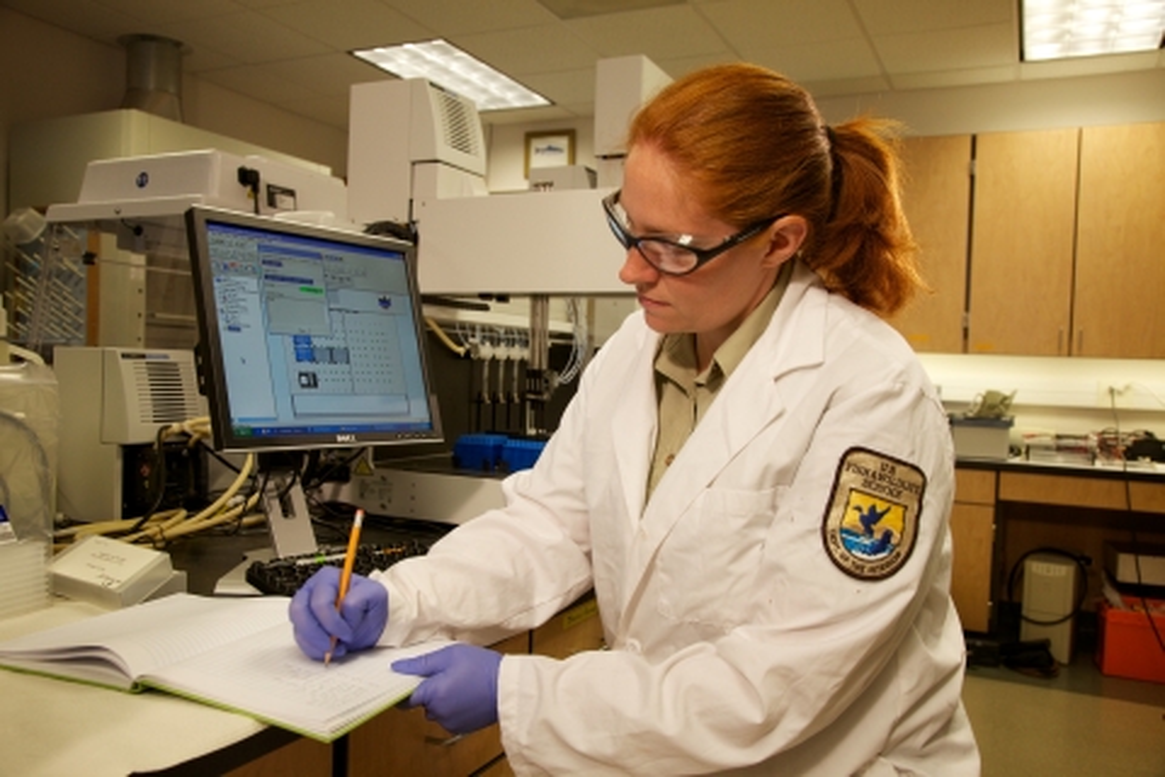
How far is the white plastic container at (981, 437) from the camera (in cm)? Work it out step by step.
Edge pixels: (949, 423), (1012, 423)
Actual span ≈ 26.5 cm
Span in the image = 1012 - 949 = 63 px
Focal length ≈ 870 px
Depth = focal length * actual span / span in the image = 870 * 26.5 / 63 = 366.0 cm
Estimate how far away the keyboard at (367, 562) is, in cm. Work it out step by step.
Edge pixels: (246, 578), (428, 550)
Actual span ≈ 25.6 cm
Span in the image = sqrt((428 - 246)^2 + (578 - 550)^2) = 184 px
Depth = focal length * actual span / span in the image = 870 * 25.6 / 184 = 121.0 cm
